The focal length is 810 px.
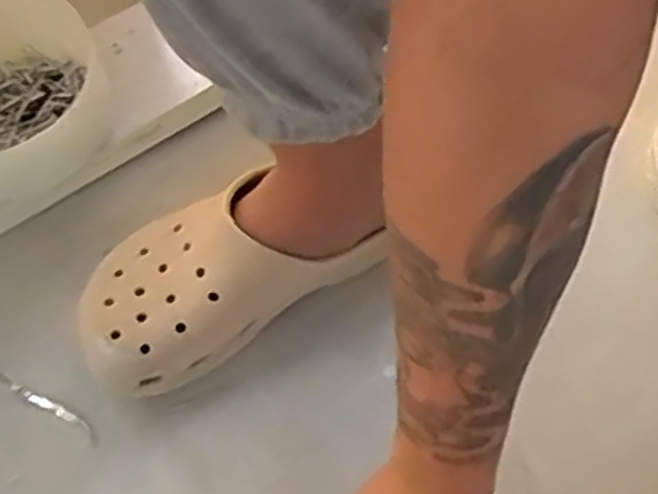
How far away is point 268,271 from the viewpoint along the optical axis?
0.54 metres

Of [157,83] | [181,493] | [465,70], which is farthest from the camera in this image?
[157,83]

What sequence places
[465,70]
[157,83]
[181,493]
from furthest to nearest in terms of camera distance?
1. [157,83]
2. [181,493]
3. [465,70]

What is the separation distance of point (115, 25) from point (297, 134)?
316 millimetres

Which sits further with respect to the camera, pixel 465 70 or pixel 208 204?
pixel 208 204

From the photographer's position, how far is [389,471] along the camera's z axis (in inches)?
17.76

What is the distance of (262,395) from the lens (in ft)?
1.85

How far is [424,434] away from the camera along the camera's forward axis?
386 mm

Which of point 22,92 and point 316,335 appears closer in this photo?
point 316,335

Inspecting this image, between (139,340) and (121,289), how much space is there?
4.1cm

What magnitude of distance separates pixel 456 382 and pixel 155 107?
15.17 inches

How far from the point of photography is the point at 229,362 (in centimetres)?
56.8

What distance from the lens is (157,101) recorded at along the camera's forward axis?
64.3 centimetres

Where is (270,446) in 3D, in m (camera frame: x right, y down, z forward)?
(-0.039, 0.132, 0.546)

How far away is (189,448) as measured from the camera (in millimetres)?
549

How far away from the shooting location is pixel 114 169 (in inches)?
25.46

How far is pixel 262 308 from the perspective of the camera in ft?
1.79

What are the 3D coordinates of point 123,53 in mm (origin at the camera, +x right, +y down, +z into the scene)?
(-170, -160, 674)

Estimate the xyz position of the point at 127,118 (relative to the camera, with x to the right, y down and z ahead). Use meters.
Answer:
(-0.155, -0.099, 0.629)

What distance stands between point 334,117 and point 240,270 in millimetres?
144

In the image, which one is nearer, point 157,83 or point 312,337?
point 312,337

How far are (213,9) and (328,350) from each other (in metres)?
0.29

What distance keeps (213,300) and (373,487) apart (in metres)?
0.16
